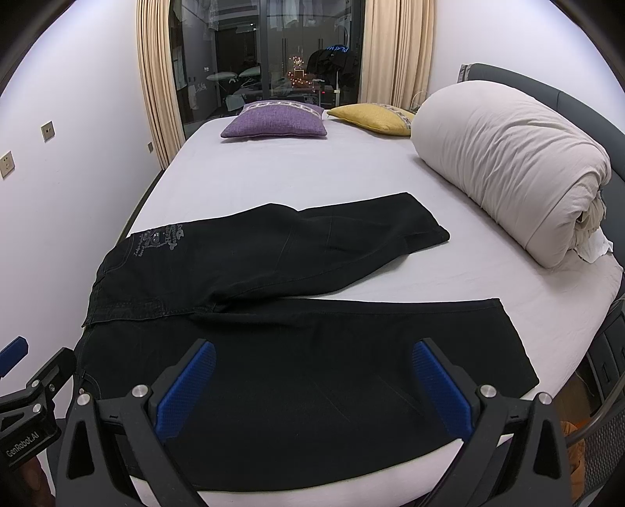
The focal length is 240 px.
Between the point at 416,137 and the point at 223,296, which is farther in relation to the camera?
the point at 416,137

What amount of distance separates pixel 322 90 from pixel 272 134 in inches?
71.22

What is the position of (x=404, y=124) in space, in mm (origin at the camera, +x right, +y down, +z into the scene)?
(438, -684, 903)

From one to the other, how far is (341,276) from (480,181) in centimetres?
48.0

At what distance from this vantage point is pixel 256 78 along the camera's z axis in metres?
2.385

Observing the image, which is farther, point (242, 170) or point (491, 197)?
point (242, 170)

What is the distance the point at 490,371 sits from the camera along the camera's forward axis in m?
0.246

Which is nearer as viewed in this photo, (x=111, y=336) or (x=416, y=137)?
(x=111, y=336)

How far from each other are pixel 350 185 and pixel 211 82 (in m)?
3.279

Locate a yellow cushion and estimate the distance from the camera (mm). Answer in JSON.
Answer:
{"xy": [375, 117], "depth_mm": 898}

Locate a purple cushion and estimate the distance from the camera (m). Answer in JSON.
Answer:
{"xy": [277, 121], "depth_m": 0.804}

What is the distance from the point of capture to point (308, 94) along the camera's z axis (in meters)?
2.137

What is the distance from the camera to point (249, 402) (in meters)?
0.240

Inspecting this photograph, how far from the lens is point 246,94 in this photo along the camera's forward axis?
2.478 m

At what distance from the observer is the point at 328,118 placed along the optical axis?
43.08 inches

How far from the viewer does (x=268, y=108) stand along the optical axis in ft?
2.729

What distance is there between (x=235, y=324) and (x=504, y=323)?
415 millimetres

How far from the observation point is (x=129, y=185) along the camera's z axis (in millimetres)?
1358

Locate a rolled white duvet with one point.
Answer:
[508, 164]

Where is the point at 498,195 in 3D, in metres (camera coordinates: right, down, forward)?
(0.465, -0.186, 0.432)
